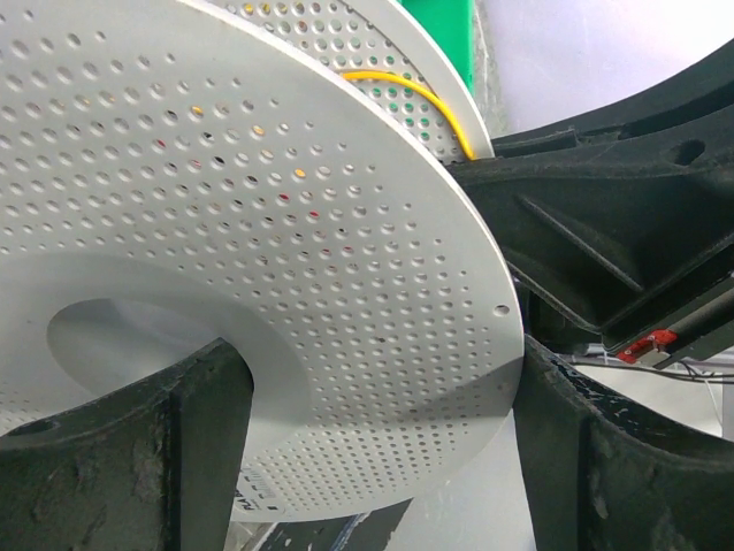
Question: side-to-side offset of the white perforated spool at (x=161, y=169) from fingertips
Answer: Left by 39 millimetres

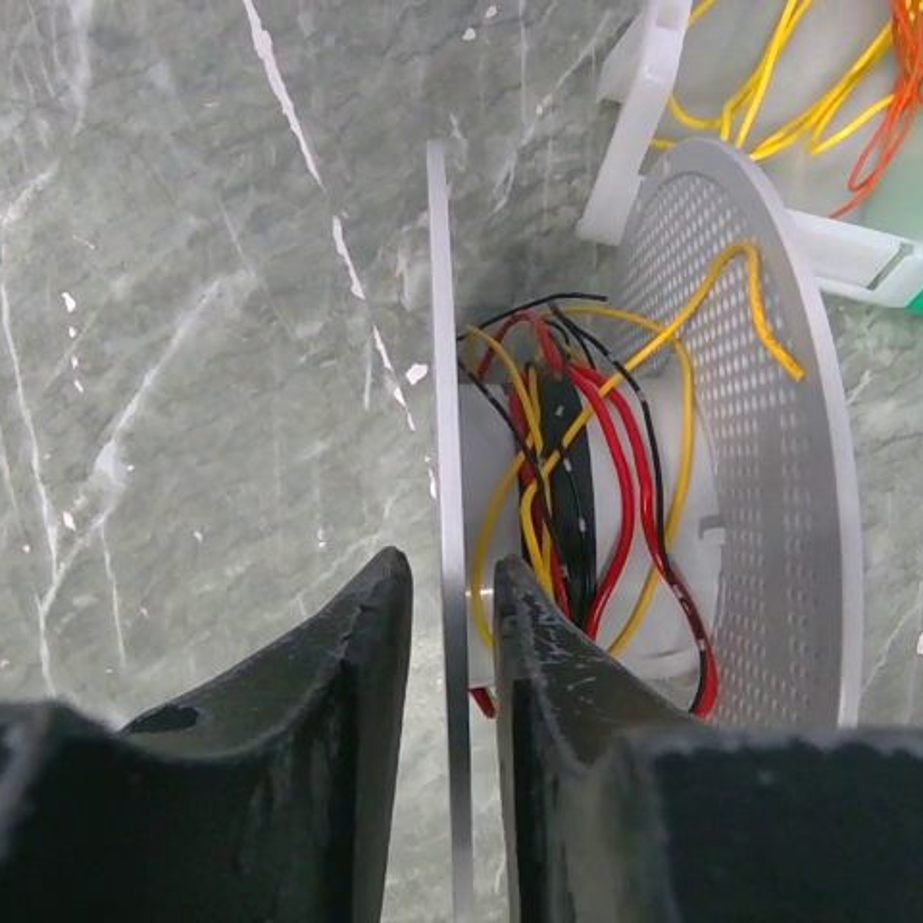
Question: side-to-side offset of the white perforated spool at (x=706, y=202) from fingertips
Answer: Right by 52 millimetres

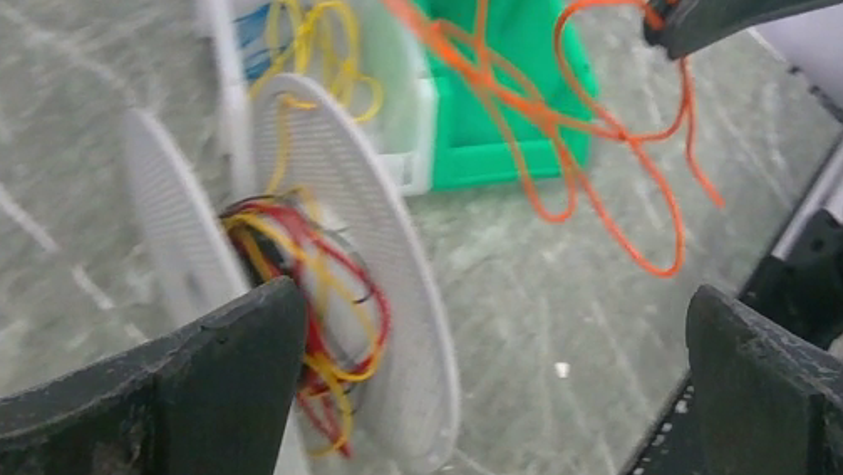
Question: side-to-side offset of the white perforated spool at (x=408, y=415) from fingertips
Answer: Left by 45 millimetres

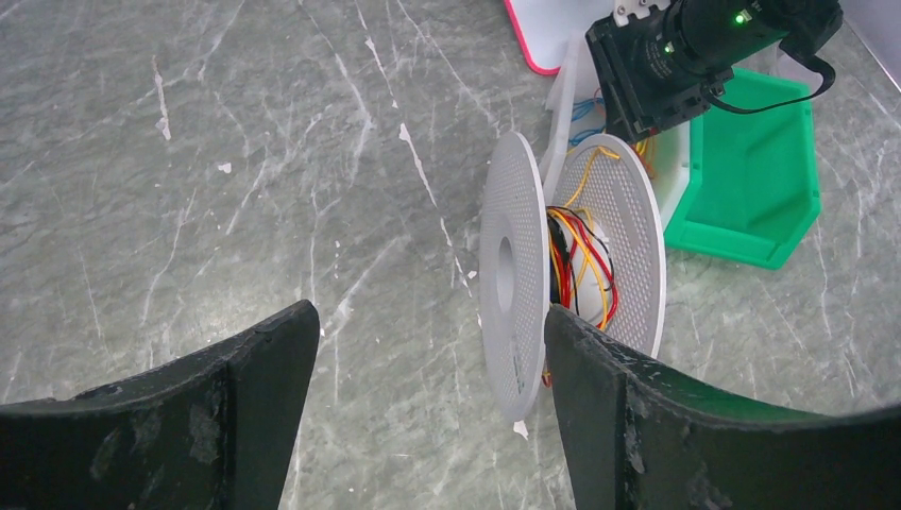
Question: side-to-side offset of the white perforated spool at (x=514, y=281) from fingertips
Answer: Right by 46 millimetres

